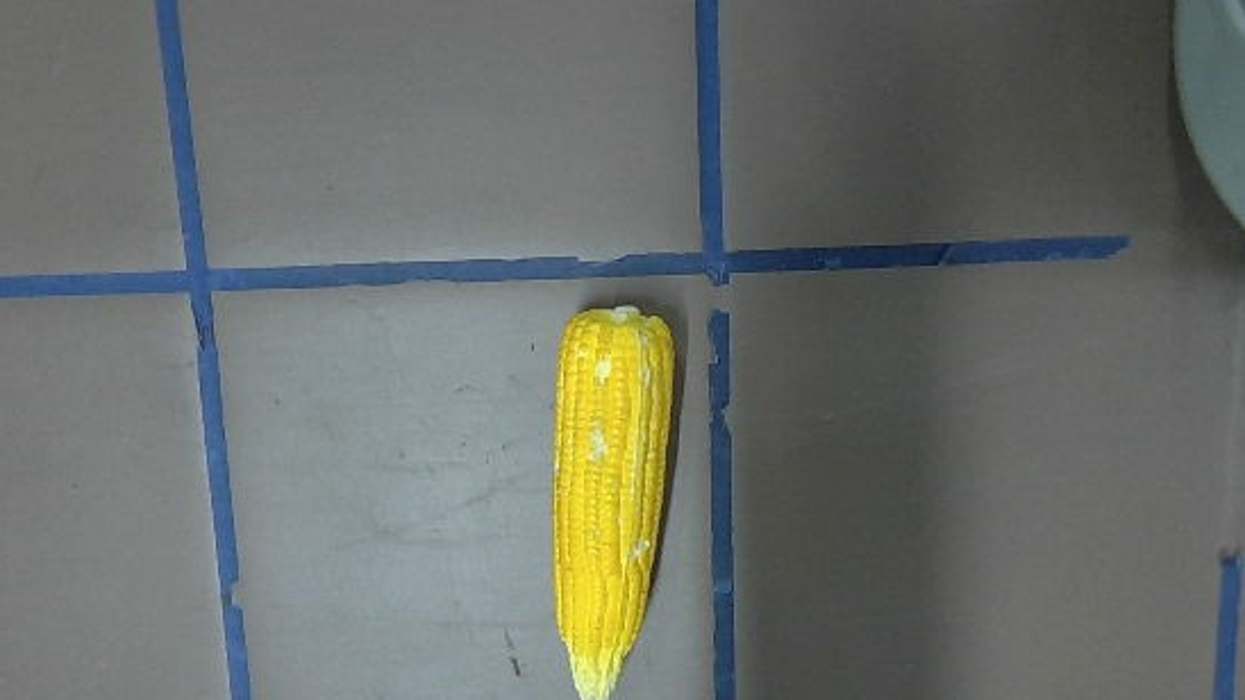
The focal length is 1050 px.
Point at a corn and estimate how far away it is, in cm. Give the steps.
Position in the image: (614, 380)
Opposite edges: (554, 503), (660, 509)
Size in pixels = √((660 - 554)² + (509 - 503)²) = 106 px
Actual size ≈ 4.7 cm
Depth = focal length × actual size / size in pixels = 1050 × 4.7 / 106 = 46.6 cm
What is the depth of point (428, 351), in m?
0.49
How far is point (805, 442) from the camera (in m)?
0.49
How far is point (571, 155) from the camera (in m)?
0.47
